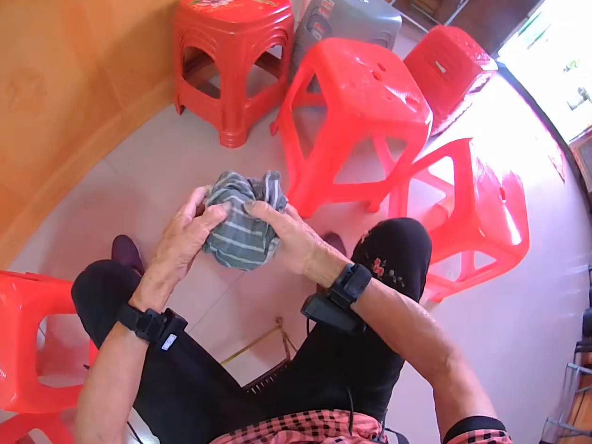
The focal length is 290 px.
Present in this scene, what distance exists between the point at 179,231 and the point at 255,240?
0.301 ft

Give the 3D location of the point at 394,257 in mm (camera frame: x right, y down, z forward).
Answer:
(150, 51, 419)

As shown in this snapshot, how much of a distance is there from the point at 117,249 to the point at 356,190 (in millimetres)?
732

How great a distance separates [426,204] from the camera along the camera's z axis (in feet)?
3.417

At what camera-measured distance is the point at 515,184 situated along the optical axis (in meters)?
0.614

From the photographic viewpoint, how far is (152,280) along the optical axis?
289 millimetres

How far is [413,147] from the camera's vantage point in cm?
69.1

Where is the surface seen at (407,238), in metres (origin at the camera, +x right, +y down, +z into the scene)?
(0.171, 0.022, 0.420)

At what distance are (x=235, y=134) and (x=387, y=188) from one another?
1.710 feet

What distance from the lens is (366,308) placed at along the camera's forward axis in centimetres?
35.5

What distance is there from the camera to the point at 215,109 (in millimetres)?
838

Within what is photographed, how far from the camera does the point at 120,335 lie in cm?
25.7

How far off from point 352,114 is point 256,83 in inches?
19.45

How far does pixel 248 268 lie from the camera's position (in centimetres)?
36.1

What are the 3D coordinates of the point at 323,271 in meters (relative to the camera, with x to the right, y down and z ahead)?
(0.035, 0.061, 0.358)

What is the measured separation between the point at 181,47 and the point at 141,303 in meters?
0.784

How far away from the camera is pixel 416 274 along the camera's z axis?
39.4 cm
